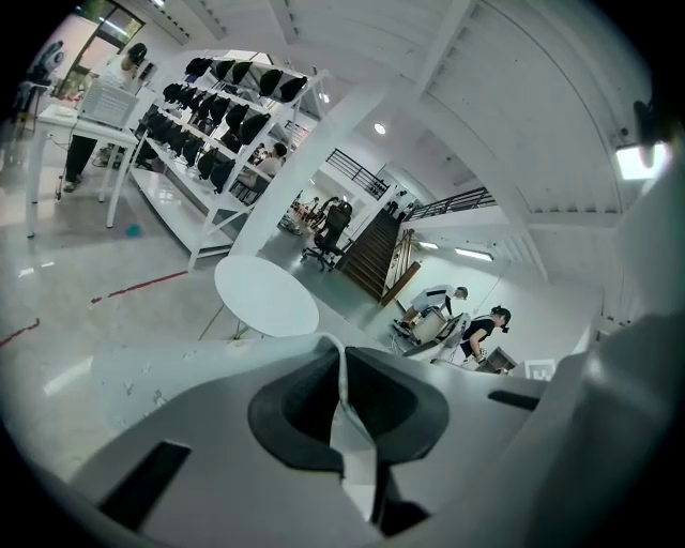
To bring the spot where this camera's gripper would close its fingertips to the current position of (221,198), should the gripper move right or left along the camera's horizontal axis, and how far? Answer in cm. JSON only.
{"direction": "left", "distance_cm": 91.5}

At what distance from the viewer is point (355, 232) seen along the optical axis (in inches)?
134.33

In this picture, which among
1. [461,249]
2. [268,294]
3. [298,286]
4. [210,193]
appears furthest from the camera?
[461,249]

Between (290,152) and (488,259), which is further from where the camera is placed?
(488,259)

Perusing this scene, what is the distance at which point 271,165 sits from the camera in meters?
2.206

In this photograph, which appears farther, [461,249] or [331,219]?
[461,249]

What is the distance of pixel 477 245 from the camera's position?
10.135 feet

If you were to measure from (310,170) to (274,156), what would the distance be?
1.457 meters

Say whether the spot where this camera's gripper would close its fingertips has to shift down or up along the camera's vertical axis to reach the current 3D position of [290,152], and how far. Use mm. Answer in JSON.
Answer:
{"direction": "up", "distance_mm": 1209}

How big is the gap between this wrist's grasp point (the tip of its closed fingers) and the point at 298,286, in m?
0.793

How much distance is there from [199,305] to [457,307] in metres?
4.330

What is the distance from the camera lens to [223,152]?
2.995 feet

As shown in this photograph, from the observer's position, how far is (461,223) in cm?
282.2

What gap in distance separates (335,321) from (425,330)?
2.290 meters

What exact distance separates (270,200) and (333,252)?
1.389 meters

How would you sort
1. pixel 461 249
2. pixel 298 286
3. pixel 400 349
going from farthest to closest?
1. pixel 461 249
2. pixel 400 349
3. pixel 298 286

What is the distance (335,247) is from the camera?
262.5cm

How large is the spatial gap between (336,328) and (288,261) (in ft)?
3.534

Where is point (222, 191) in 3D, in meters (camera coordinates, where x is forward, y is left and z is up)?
(0.991, 0.887, 0.610)

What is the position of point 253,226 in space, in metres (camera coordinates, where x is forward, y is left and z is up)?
(1.511, 0.886, 0.465)

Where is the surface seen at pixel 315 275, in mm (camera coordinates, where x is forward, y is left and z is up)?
(2358, 366, -54)

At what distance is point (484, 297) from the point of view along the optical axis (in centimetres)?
267.3

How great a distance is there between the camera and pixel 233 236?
1686 millimetres

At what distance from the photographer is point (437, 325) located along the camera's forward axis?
9.796ft

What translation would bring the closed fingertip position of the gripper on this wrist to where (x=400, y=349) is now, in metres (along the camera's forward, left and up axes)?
(2.039, -0.873, -1.076)

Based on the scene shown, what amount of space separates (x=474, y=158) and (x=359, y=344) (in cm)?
256.7

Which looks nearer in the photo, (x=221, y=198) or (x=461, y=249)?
(x=221, y=198)
